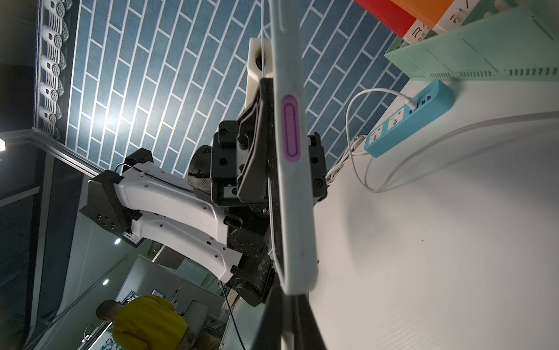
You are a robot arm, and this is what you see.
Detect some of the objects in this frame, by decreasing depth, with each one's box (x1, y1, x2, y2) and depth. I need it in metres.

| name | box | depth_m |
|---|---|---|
| red book | [355, 0, 430, 44] | 0.333 |
| white cable | [339, 88, 417, 193] | 0.318 |
| blue power strip | [364, 80, 454, 158] | 0.295 |

